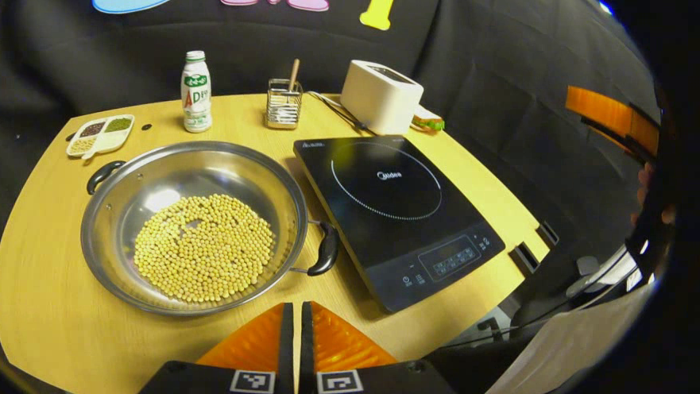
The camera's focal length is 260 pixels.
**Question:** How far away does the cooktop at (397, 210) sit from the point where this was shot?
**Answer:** around 369 mm

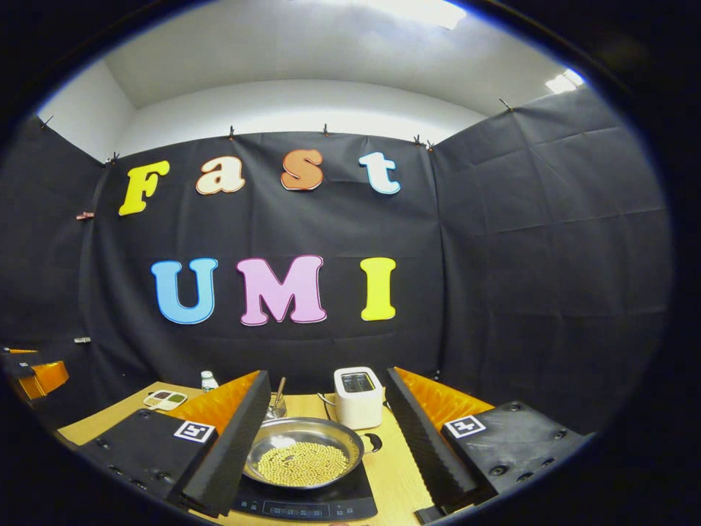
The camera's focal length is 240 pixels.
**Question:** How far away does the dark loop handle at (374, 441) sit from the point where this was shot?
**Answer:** around 446 mm

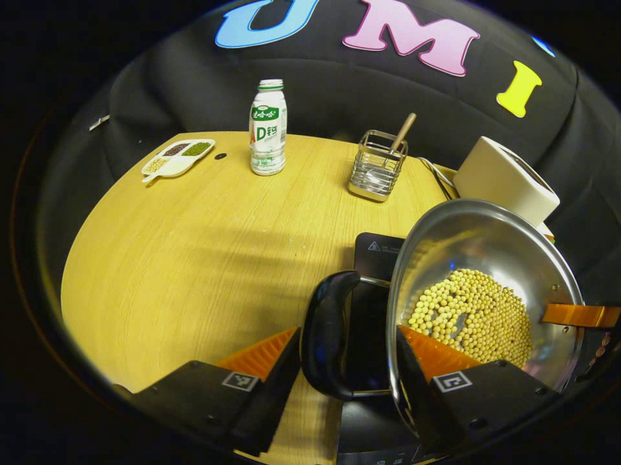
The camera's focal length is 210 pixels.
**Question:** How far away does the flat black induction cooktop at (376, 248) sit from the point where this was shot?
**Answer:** around 201 mm

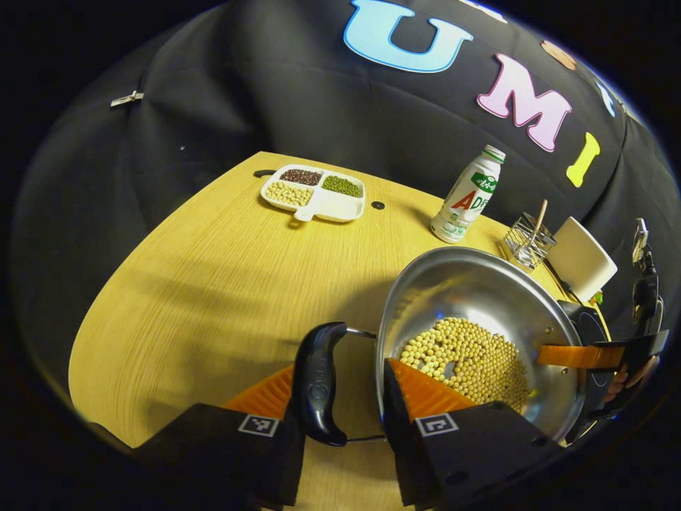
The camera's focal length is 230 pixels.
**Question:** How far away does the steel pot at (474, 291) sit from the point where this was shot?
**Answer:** around 222 mm

